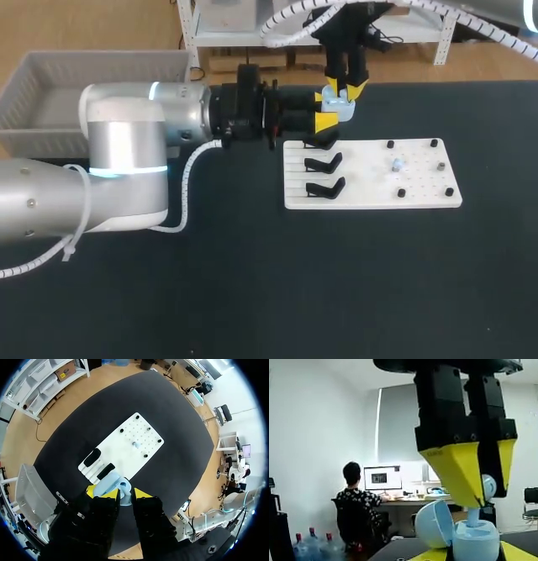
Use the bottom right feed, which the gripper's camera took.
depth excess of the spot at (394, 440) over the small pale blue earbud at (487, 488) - 3.0 meters
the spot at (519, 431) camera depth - 2.5 meters
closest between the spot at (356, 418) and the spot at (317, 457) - the spot at (317, 457)
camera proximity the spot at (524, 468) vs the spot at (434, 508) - the spot at (434, 508)
